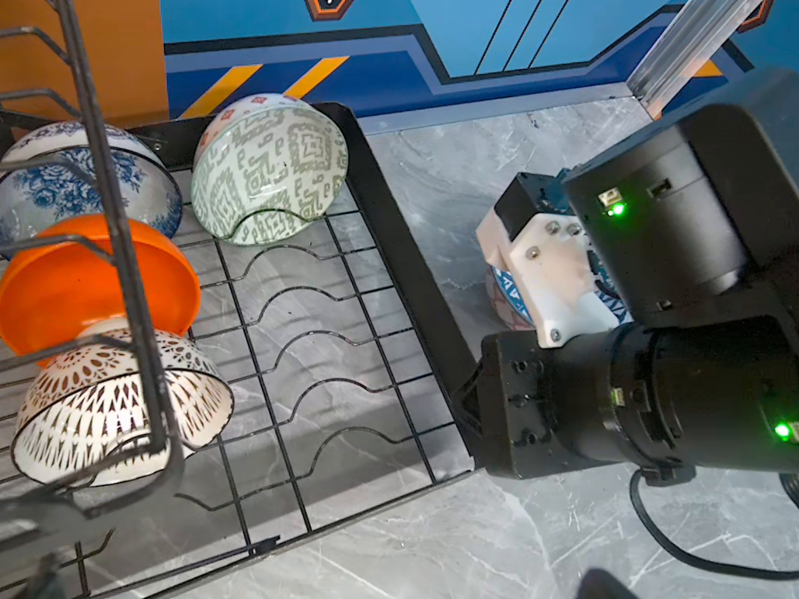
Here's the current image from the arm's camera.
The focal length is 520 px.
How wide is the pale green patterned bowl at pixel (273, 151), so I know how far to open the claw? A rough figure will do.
10cm
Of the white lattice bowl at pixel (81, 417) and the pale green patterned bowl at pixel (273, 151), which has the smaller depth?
the white lattice bowl
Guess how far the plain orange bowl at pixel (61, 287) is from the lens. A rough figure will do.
29cm
